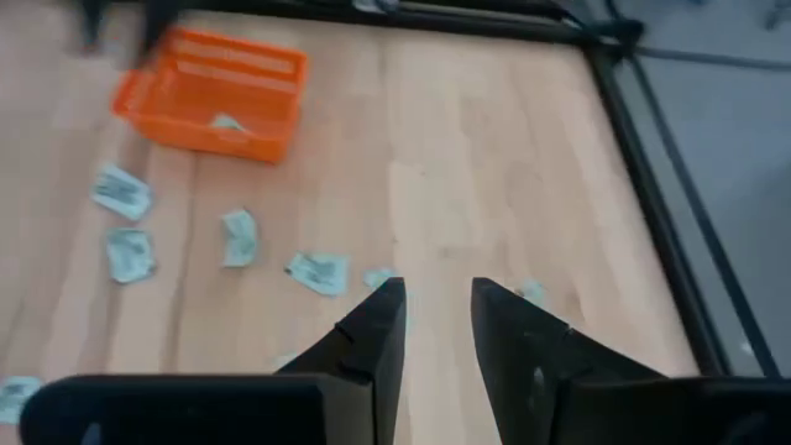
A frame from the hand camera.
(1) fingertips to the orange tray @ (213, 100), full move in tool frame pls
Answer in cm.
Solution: left: 20.6 centimeters / up: 3.3 centimeters / forward: 34.1 centimeters
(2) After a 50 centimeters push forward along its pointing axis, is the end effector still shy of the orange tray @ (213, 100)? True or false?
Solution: false
